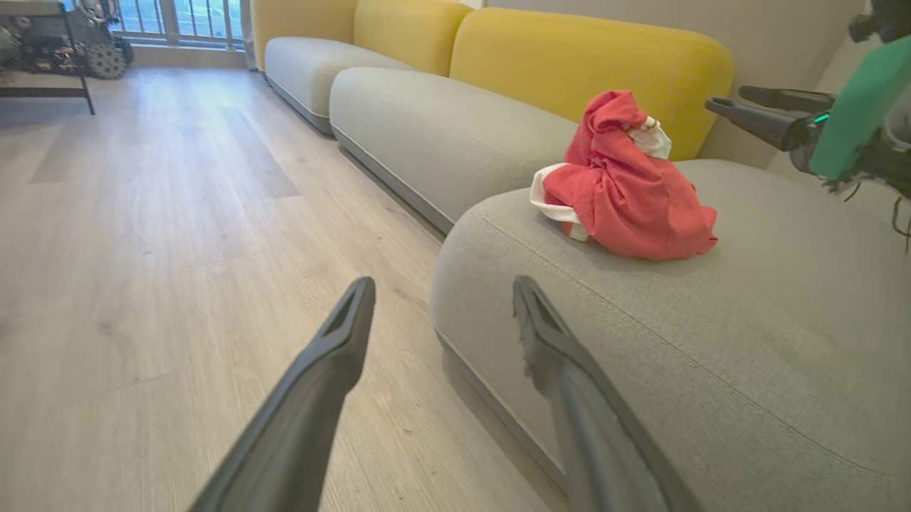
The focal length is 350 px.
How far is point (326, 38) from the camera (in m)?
2.39
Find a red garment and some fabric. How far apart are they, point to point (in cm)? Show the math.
Red garment: at (628, 193), depth ≈ 38.0 cm
Fabric: at (527, 54), depth ≈ 136.4 cm
Offset across the image ≈ 70.9 cm
Depth offset = 136.4 - 38.0 = 98.4 cm
Total distance = sqrt(offset across the image^2 + depth offset^2) = sqrt(70.9^2 + 98.4^2) = 121.3 cm
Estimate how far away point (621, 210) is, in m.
0.39
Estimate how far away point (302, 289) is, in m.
0.80
